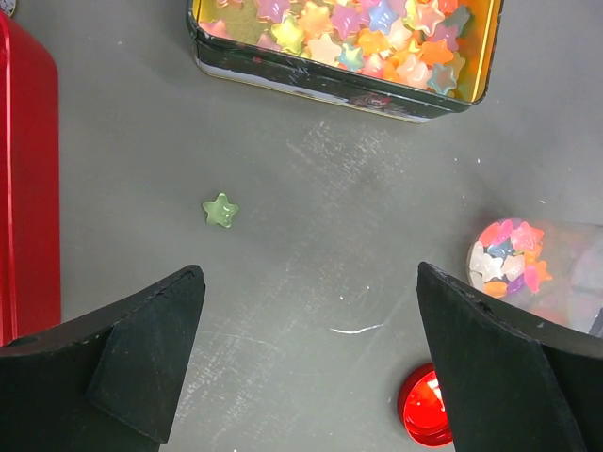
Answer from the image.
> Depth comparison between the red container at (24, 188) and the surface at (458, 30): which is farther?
surface at (458, 30)
